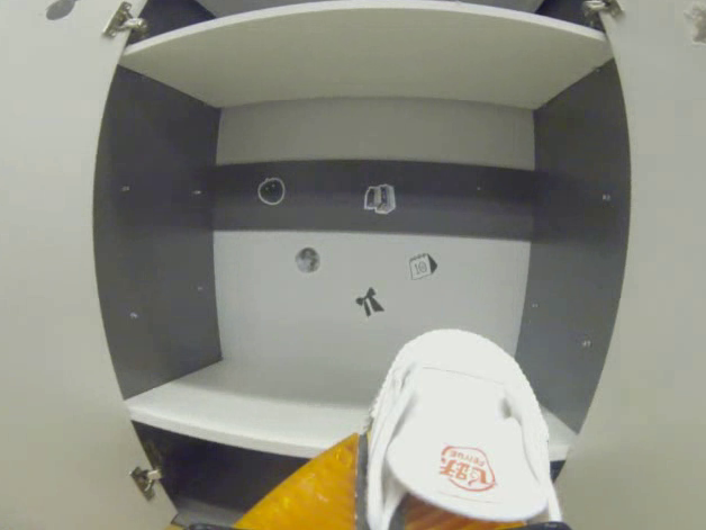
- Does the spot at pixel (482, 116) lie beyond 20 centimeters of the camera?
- yes
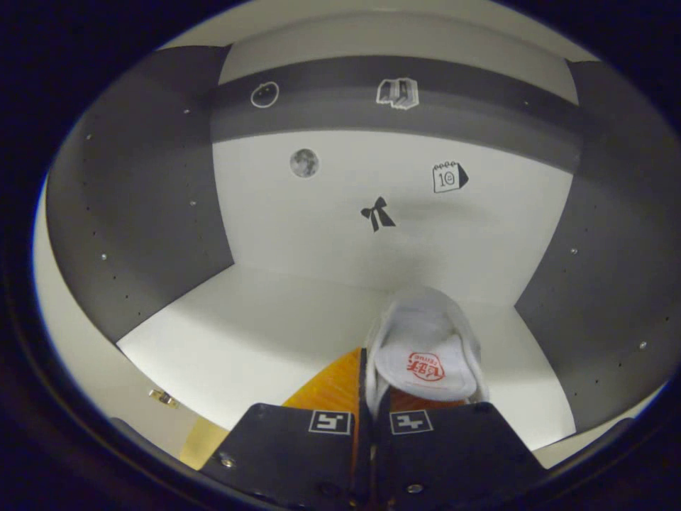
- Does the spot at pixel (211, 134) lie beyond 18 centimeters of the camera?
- yes
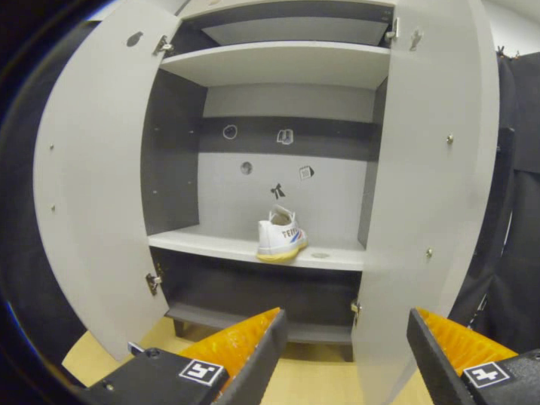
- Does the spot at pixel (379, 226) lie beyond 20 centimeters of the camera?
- yes
